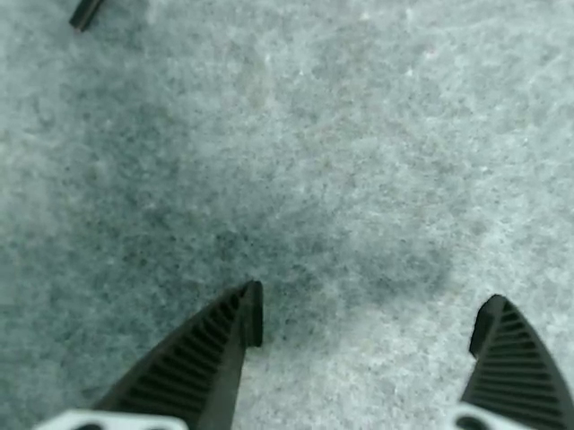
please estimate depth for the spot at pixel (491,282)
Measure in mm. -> approximately 135 mm
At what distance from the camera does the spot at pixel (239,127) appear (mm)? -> approximately 132 mm
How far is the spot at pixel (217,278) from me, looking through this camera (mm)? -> approximately 126 mm
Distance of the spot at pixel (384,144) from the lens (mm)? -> approximately 137 mm
